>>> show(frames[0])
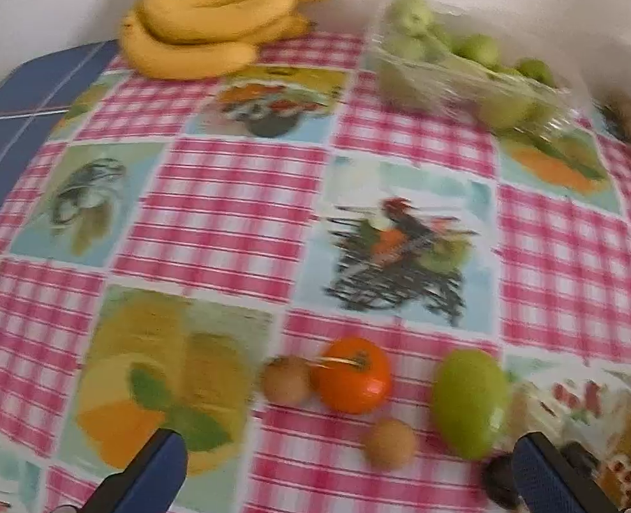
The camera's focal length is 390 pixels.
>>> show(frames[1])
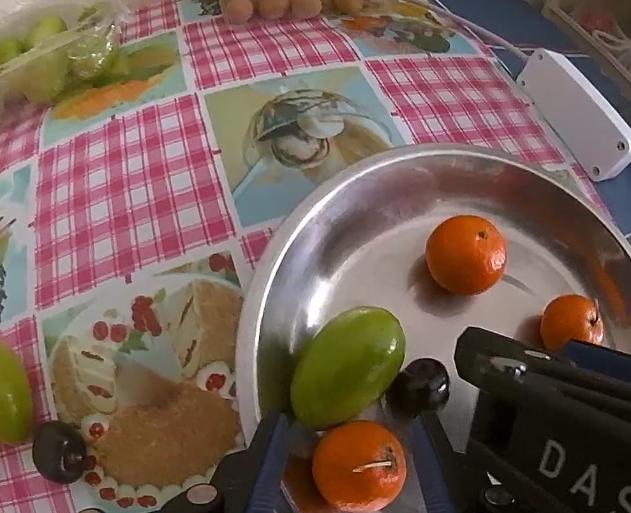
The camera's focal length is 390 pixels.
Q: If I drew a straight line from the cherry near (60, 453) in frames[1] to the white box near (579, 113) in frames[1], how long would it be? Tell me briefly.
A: It's about 38.6 cm.
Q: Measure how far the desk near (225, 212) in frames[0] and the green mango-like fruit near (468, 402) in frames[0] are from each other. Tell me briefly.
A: It's about 18.6 cm.
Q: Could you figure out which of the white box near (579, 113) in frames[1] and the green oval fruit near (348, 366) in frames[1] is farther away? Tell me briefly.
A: Farther: the white box
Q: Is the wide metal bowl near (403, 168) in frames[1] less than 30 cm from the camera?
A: yep
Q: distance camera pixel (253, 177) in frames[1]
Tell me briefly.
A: Maybe 21.9 cm.
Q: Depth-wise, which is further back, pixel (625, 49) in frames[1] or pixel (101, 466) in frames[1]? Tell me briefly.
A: Pixel (625, 49) in frames[1] sits farther back.
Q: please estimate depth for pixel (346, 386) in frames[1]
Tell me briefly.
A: That's 14.1 cm.
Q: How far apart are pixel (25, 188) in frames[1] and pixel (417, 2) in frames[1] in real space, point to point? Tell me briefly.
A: I'd say 37.7 cm.
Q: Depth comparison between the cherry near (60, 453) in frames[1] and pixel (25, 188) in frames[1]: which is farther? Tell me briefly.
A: It would be pixel (25, 188) in frames[1].
